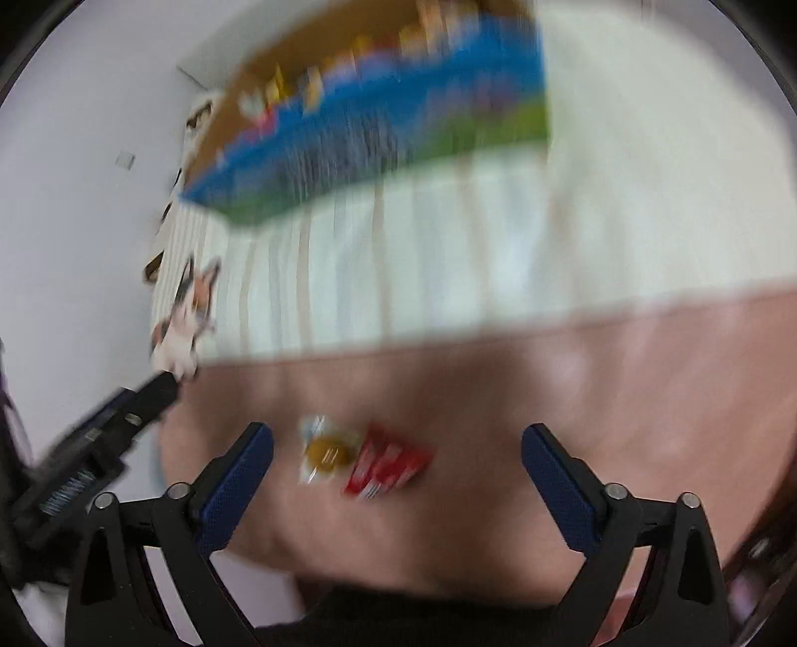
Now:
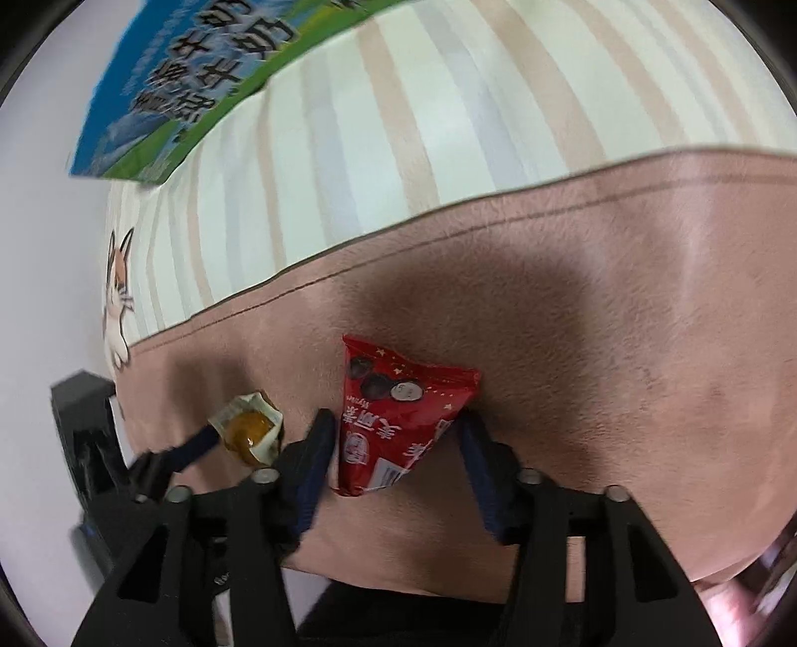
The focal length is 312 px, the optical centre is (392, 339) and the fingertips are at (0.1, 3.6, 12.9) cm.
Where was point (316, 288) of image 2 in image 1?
[412, 357]
